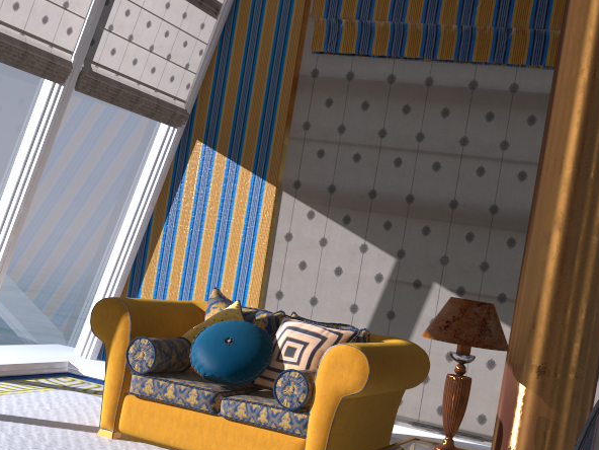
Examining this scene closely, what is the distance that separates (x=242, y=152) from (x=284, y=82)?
0.67 meters

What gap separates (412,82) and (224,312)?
2576mm

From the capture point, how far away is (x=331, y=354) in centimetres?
467

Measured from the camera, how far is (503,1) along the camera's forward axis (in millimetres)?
6567

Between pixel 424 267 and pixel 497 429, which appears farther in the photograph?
pixel 424 267

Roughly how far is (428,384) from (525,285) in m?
2.14

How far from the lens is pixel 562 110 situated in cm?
469

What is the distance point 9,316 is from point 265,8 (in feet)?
83.2

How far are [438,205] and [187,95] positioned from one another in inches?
93.1

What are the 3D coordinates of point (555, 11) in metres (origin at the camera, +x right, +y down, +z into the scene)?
(1.82, -1.51, 6.39)

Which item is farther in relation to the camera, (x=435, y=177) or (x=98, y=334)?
(x=435, y=177)

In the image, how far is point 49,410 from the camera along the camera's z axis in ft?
19.0

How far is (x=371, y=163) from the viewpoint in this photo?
7.04 meters

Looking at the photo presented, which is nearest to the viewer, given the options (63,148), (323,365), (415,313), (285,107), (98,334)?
(323,365)

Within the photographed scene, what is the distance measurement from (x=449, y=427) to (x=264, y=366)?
3.92 ft

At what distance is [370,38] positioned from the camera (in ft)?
23.2

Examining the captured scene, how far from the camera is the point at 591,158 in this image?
457cm

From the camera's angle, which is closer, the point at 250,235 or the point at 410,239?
the point at 410,239

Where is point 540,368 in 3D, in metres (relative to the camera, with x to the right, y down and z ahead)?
(1.25, 0.74, 4.55)

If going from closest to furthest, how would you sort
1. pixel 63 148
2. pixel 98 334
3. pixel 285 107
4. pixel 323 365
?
pixel 323 365
pixel 98 334
pixel 285 107
pixel 63 148

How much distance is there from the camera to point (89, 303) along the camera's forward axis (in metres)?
32.5

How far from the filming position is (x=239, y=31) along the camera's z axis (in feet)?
25.1

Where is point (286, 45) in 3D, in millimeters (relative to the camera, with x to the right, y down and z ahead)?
(-98, -1450, 7429)
